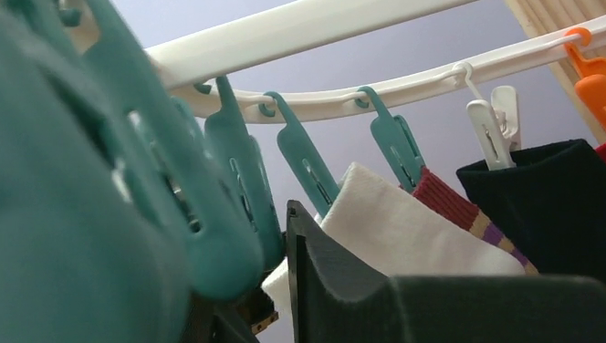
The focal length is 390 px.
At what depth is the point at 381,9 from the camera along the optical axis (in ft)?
0.446

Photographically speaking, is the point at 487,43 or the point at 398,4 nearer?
the point at 398,4

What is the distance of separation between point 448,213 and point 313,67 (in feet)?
1.754

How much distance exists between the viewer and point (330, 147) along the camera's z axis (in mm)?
740

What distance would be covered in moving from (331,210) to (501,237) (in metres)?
0.127

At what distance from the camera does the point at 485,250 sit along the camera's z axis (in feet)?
0.699

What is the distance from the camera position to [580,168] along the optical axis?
22.2cm

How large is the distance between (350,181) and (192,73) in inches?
3.53

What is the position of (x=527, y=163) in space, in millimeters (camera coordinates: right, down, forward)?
(134, -5, 246)

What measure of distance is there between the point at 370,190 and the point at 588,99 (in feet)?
0.481

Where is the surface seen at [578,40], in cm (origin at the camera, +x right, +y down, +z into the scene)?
(16.3, -7.8, 24.3)

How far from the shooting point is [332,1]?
13.7 centimetres

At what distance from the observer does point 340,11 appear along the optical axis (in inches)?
5.39

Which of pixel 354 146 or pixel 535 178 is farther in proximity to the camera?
pixel 354 146

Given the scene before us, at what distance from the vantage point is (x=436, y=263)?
20.0cm

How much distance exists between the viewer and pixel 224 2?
0.728 metres

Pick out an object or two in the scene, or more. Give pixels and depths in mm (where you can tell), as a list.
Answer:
- teal clips [230,179]
- white sock [408,233]: 198 mm

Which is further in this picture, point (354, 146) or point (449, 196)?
point (354, 146)
